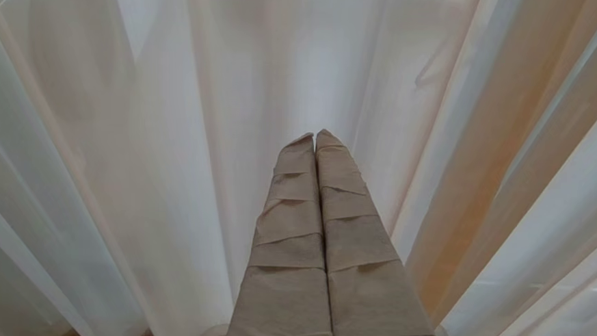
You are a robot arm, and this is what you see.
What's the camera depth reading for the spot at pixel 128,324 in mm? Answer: 1083
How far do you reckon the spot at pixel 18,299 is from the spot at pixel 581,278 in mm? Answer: 1176
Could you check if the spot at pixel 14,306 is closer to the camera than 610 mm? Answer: no
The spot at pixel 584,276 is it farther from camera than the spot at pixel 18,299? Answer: no
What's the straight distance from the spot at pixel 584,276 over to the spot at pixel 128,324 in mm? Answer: 1008
